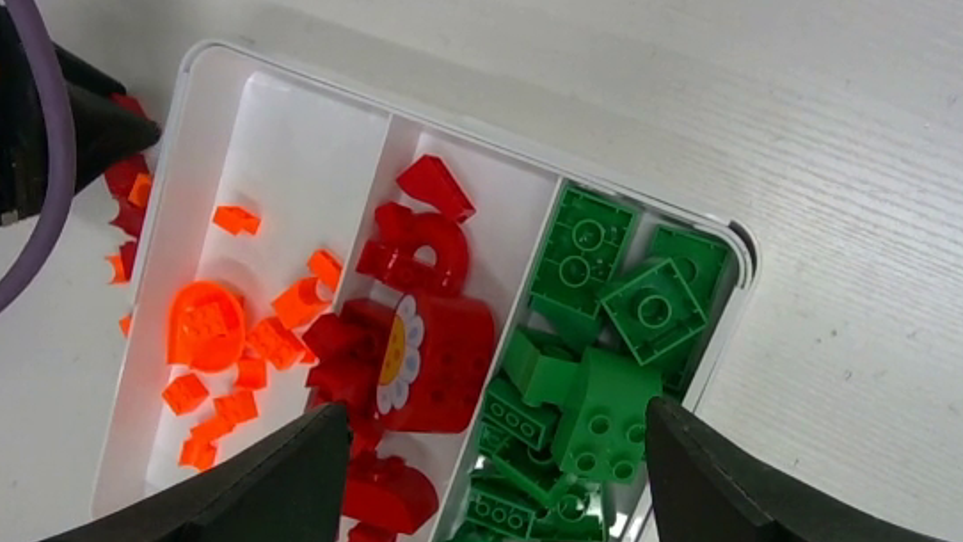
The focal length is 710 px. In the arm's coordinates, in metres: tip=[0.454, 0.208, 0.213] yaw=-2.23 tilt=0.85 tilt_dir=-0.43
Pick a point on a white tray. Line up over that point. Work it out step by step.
White tray: at (297, 146)
Spot straight below the gripper: (595, 355)
Offset right in the picture ≈ -0.154 m
Offset up in the picture ≈ 0.099 m
Picture right, in the arm's axes = (cos(yaw), sin(yaw)) = (cos(-2.23), sin(-2.23)) = (-0.612, -0.790)
Picture up, in the arm's axes = (-sin(yaw), cos(yaw)) = (0.790, -0.612)
Move = offset right × picture right + offset up × picture up = -0.154 × (-0.612, -0.790) + 0.099 × (0.790, -0.612) = (0.172, 0.061) m
Goal = tip + move = (0.454, 0.208) + (0.172, 0.061) = (0.626, 0.269) m
Length of the move = √(0.172² + 0.061²) = 0.182 m
Lined up already (within 0.02 m)? 0.182 ≥ 0.02, so no
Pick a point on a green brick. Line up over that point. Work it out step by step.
Green brick: at (652, 310)
Spot straight below the gripper: (595, 355)
Offset right in the picture ≈ 0.022 m
Offset up in the picture ≈ 0.017 m
Picture right, in the arm's axes = (cos(yaw), sin(yaw)) = (cos(-2.23), sin(-2.23)) = (-0.612, -0.790)
Picture up, in the arm's axes = (-sin(yaw), cos(yaw)) = (0.790, -0.612)
Move = offset right × picture right + offset up × picture up = 0.022 × (-0.612, -0.790) + 0.017 × (0.790, -0.612) = (0.000, -0.028) m
Goal = tip + move = (0.454, 0.208) + (0.000, -0.028) = (0.454, 0.180) m
Length of the move = √(0.000² + (-0.028)²) = 0.028 m
Lined up already (within 0.02 m)? 0.028 ≥ 0.02, so no
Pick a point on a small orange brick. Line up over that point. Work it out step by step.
Small orange brick: at (183, 395)
Spot straight below the gripper: (595, 355)
Offset right in the picture ≈ -0.226 m
Offset up in the picture ≈ -0.027 m
Picture right, in the arm's axes = (cos(yaw), sin(yaw)) = (cos(-2.23), sin(-2.23)) = (-0.612, -0.790)
Picture up, in the arm's axes = (-sin(yaw), cos(yaw)) = (0.790, -0.612)
Move = offset right × picture right + offset up × picture up = -0.226 × (-0.612, -0.790) + (-0.027) × (0.790, -0.612) = (0.117, 0.195) m
Goal = tip + move = (0.454, 0.208) + (0.117, 0.195) = (0.571, 0.403) m
Length of the move = √(0.117² + 0.195²) = 0.227 m
Lined up already (within 0.02 m)? 0.227 ≥ 0.02, so no
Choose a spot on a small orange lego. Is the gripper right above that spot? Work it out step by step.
Small orange lego: at (230, 217)
Spot straight below the gripper: (595, 355)
Offset right in the picture ≈ -0.186 m
Offset up in the picture ≈ 0.064 m
Picture right, in the arm's axes = (cos(yaw), sin(yaw)) = (cos(-2.23), sin(-2.23)) = (-0.612, -0.790)
Picture up, in the arm's axes = (-sin(yaw), cos(yaw)) = (0.790, -0.612)
Move = offset right × picture right + offset up × picture up = -0.186 × (-0.612, -0.790) + 0.064 × (0.790, -0.612) = (0.164, 0.108) m
Goal = tip + move = (0.454, 0.208) + (0.164, 0.108) = (0.618, 0.316) m
Length of the move = √(0.164² + 0.108²) = 0.196 m
Lined up (within 0.02 m)? 0.196 ≥ 0.02, so no
